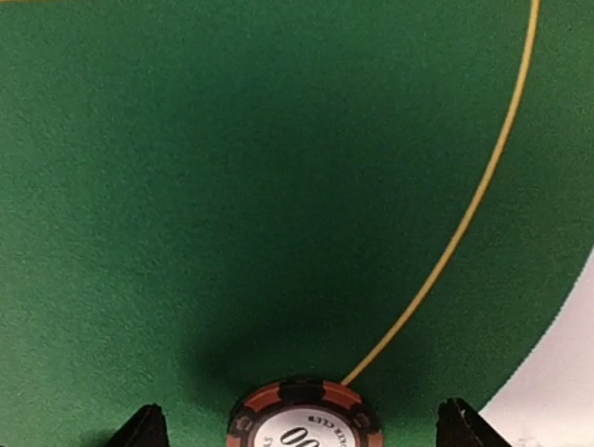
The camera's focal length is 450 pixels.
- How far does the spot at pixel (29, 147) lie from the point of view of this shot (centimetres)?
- 9.3 centimetres.
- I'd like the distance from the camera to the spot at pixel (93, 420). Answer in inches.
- 4.3 inches.
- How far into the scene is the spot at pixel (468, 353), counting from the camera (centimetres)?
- 10.3 centimetres.
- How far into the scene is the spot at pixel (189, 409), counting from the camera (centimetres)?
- 10.7 centimetres.
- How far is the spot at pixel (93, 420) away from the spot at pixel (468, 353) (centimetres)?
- 10.2 centimetres.
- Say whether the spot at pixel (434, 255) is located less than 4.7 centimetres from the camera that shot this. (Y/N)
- N.
